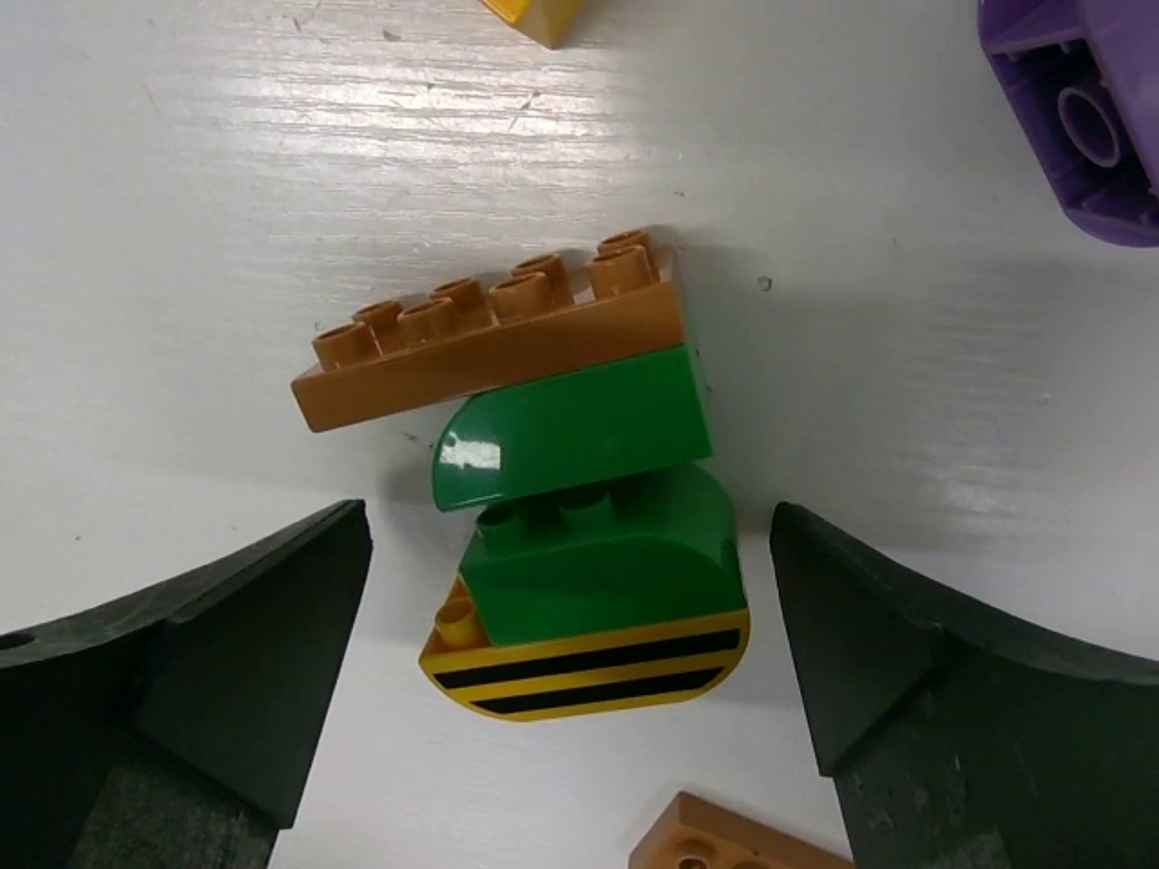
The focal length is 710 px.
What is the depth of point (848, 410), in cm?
13.8
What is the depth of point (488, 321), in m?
0.112
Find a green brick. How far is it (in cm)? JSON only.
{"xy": [625, 417], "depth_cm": 11.0}
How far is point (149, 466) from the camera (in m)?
0.160
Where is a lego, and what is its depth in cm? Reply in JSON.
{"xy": [1076, 62], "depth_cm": 9.9}
